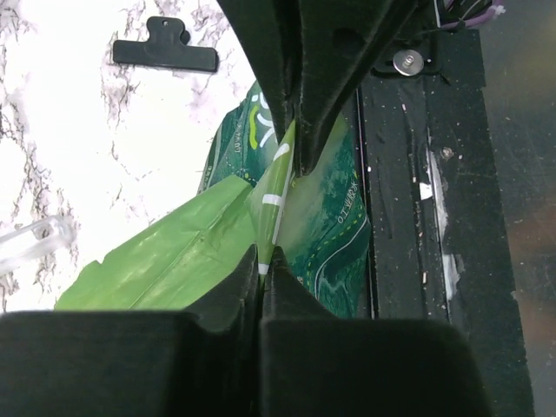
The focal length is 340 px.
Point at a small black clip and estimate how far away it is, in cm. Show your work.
Position in the image: (167, 49)
Edges: (164, 66), (169, 17)
Size in pixels = √((169 - 164)² + (66 - 17)²) = 49 px
True size ≈ 4.5 cm
Distance = focal length · true size / size in pixels = 340 · 4.5 / 49 = 31.2 cm
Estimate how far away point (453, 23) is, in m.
0.348
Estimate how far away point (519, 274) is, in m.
0.298
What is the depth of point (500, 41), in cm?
34.7
